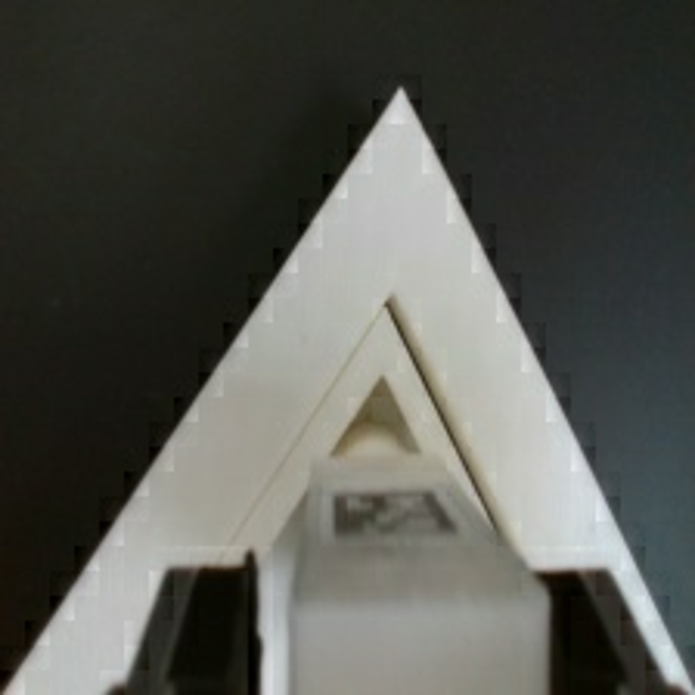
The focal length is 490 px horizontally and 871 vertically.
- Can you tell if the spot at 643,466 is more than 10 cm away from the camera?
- yes
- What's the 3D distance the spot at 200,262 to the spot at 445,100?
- 7.9 cm
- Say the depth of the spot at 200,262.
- 14.7 cm
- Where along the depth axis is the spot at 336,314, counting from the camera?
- 12.0 cm
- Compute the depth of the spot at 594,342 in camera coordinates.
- 15.1 cm
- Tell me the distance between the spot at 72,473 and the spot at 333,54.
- 10.5 cm
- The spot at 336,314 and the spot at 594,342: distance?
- 8.4 cm
